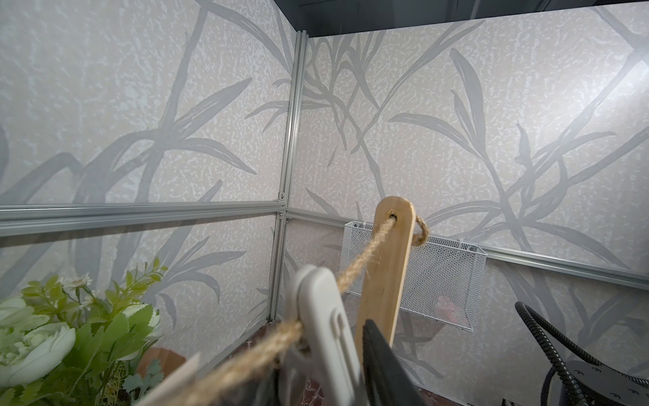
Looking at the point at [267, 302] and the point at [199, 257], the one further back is the point at [267, 302].
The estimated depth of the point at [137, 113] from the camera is 15.2 in.
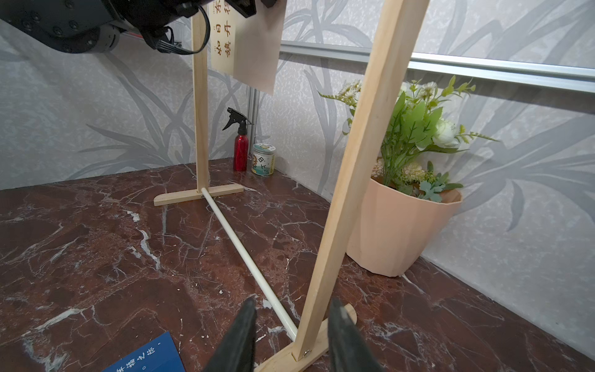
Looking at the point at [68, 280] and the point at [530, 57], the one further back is the point at [530, 57].
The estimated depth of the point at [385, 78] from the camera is 5.1 in.
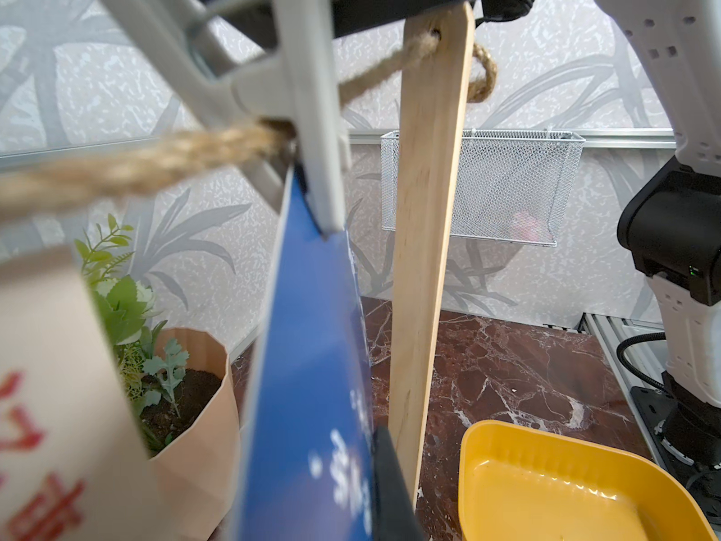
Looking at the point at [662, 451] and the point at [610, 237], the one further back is the point at [610, 237].
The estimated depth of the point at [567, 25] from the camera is 20.0 in.
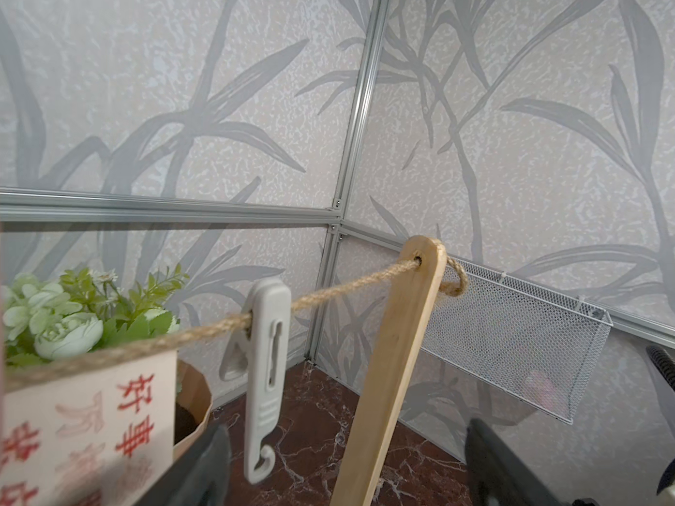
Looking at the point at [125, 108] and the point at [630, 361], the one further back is the point at [630, 361].
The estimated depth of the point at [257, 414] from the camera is 4.9 in.
